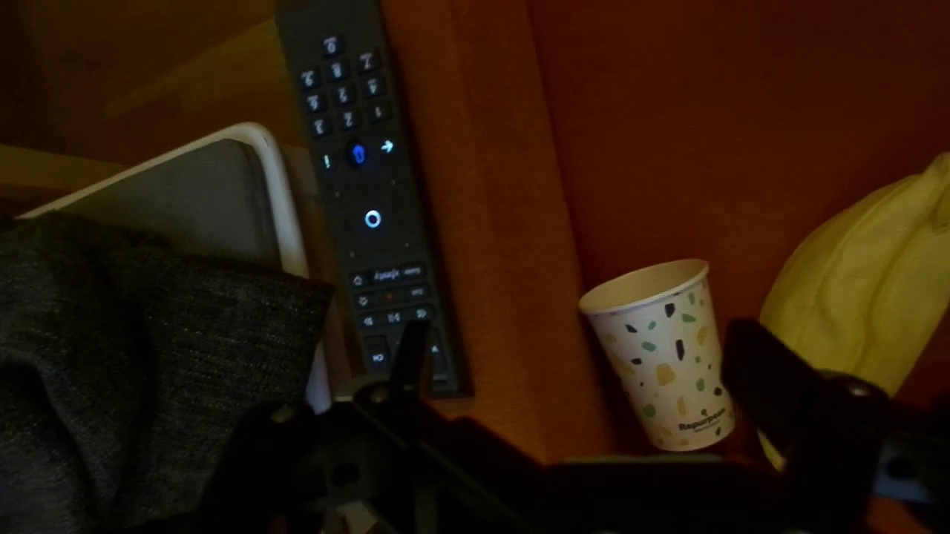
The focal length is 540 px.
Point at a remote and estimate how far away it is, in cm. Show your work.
Pixel: (371, 200)
Edge pixels: (322, 210), (421, 186)
Size in pixels = sqrt((421 - 322)^2 + (210 - 186)^2) = 102 px
Real size ≈ 4.4 cm
Distance = focal length * real size / size in pixels = 540 * 4.4 / 102 = 23.3 cm
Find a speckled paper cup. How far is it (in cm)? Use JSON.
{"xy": [660, 355], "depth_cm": 34.3}
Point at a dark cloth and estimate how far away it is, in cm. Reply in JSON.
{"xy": [185, 371], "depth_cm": 45.3}
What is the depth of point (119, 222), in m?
0.546
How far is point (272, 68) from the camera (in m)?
1.096
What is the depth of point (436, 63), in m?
0.237
